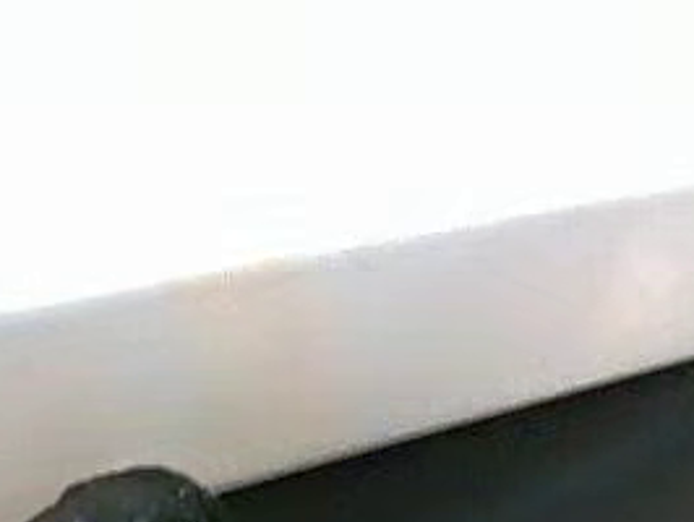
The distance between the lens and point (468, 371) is 12.9 centimetres.
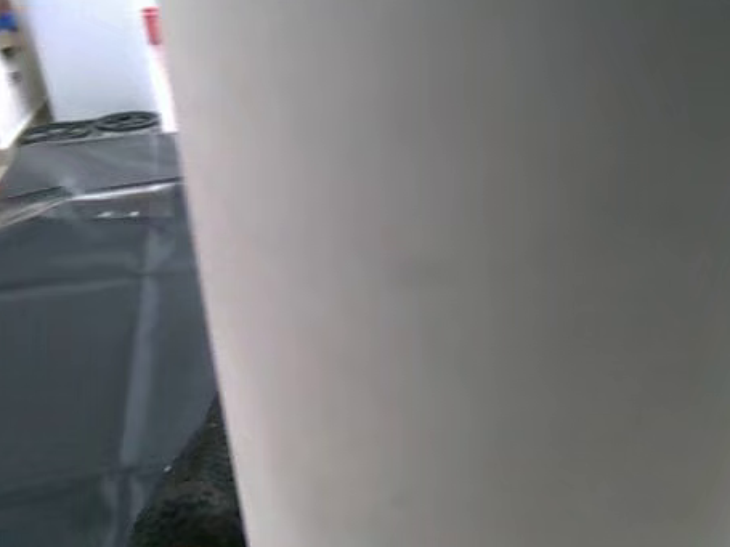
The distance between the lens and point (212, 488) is 6.9 centimetres.
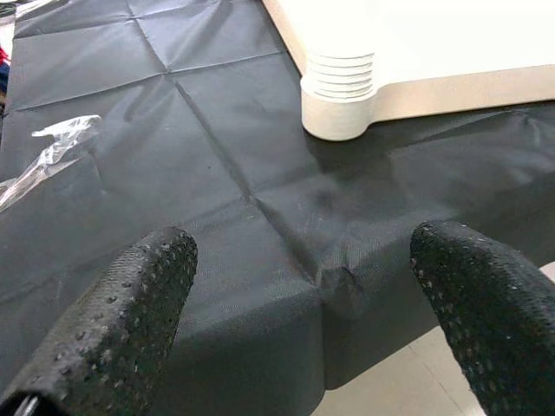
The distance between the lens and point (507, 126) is 25.8 centimetres.
